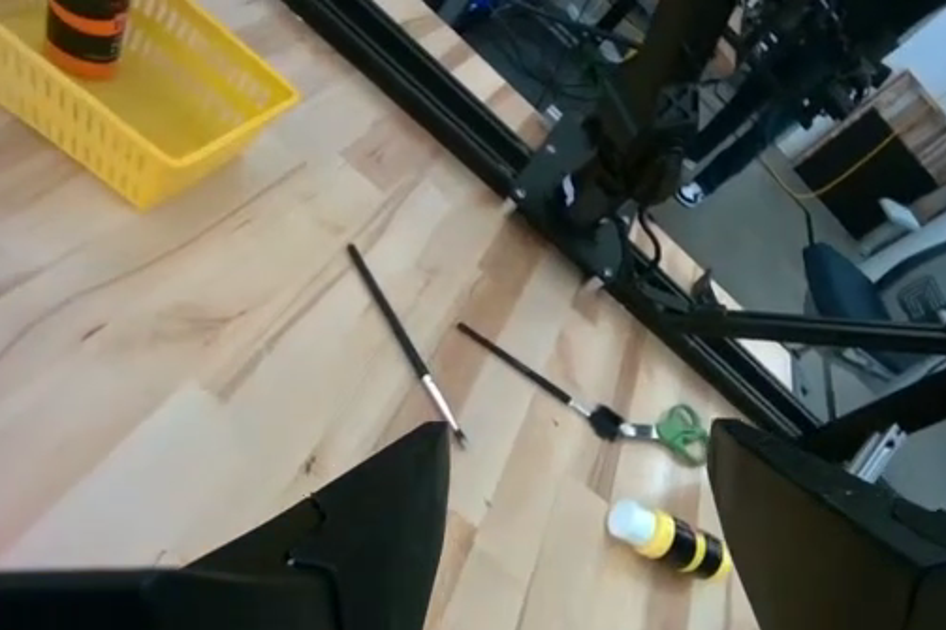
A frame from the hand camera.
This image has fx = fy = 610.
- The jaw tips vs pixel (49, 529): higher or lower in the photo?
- In the photo, the jaw tips appear higher than pixel (49, 529).
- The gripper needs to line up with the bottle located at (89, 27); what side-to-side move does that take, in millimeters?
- I'd say 248mm left.
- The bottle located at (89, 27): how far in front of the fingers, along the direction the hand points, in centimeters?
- 26.2cm in the pointing direction.
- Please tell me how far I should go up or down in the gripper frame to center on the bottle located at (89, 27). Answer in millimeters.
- Move 105mm up.
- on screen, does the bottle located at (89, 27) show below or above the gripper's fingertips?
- The bottle located at (89, 27) appears above the gripper's fingertips in the picture.
